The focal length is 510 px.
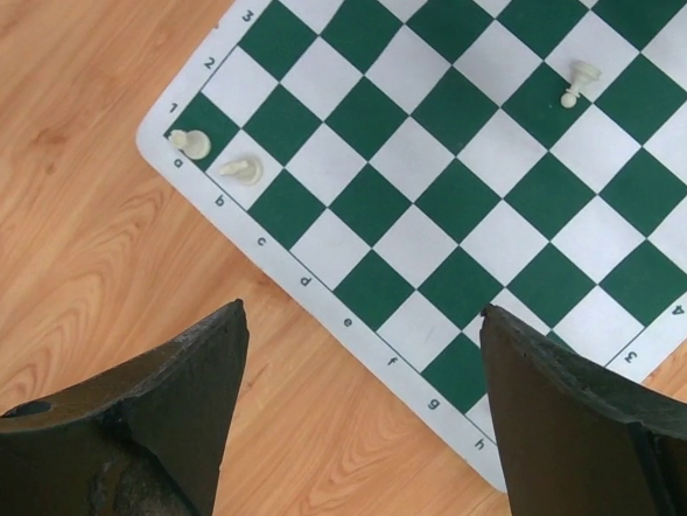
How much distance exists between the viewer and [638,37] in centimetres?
27.2

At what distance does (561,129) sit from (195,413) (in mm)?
259

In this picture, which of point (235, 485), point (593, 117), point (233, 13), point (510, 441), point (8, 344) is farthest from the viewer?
point (8, 344)

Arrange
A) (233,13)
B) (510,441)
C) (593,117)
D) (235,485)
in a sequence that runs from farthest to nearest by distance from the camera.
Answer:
1. (235,485)
2. (233,13)
3. (593,117)
4. (510,441)

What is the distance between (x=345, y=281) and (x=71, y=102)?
0.219m

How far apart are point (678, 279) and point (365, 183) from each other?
188 millimetres

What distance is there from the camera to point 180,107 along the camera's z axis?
12.82 inches

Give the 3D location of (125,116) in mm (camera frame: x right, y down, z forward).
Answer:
(-142, -93, 335)

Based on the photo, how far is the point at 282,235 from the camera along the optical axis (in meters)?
0.319

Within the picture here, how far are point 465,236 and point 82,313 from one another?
26.2 centimetres

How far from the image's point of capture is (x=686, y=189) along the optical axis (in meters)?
0.272

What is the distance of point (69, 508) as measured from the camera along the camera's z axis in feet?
0.207

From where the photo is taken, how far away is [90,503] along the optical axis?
6.7 cm

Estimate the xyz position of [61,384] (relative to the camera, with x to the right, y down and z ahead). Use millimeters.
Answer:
(-196, 88, 359)

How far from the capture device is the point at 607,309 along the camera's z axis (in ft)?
0.936

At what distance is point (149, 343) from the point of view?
0.343 m

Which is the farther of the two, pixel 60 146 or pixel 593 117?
pixel 60 146

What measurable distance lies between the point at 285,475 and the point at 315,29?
0.283 meters

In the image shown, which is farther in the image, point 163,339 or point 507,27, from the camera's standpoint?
point 163,339

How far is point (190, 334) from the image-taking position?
0.117m

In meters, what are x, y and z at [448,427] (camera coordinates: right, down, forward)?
(0.065, 0.105, 0.308)

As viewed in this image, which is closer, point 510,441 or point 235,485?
point 510,441

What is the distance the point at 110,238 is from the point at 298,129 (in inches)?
5.79
